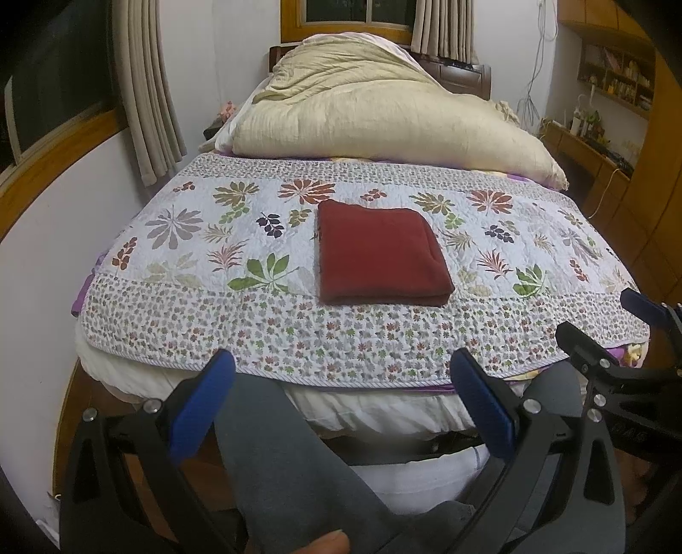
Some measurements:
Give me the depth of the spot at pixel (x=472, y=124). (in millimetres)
Maybe 807 millimetres.

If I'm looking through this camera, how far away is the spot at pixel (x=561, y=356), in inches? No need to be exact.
It's 14 inches away.

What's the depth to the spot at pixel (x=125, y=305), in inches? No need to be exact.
Depth: 16 inches.

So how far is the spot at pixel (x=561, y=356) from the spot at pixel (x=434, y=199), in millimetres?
It comes to 574 millimetres.

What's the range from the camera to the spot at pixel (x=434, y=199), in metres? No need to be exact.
Roughly 0.75 metres.

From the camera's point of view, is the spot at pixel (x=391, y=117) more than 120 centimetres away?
no

